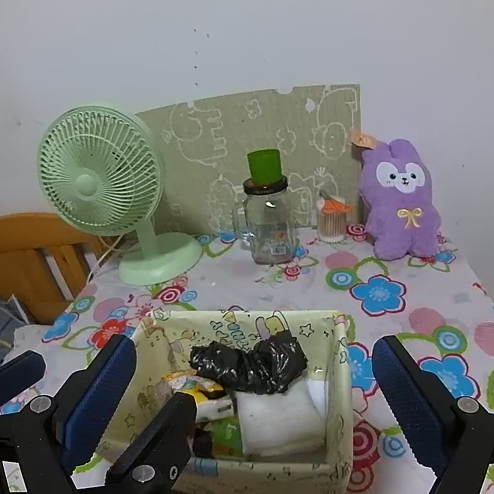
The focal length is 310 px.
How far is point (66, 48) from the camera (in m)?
0.49
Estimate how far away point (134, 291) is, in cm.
52.0
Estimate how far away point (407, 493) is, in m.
0.18
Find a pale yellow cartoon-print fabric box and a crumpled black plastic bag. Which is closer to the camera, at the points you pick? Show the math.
Pale yellow cartoon-print fabric box: pixel (281, 476), depth ≈ 15.2 cm
Crumpled black plastic bag: pixel (251, 362), depth ≈ 26.9 cm
Compare the depths: 15.2 < 26.9
Closer to the camera: pale yellow cartoon-print fabric box
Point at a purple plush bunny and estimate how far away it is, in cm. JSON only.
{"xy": [401, 204], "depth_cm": 46.8}
